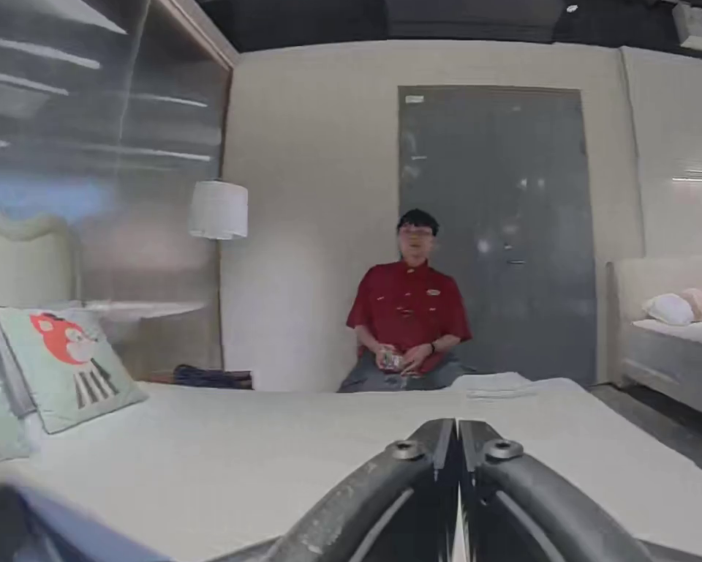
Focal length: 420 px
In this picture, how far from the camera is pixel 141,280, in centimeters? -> 220.4 centimeters
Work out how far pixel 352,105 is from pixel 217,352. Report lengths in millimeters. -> 2065 millimeters
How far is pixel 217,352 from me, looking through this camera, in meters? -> 2.959 meters
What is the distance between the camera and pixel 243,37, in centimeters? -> 321.1 centimeters
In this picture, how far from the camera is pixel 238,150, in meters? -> 3.151 meters
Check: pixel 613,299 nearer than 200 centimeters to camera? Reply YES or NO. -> NO
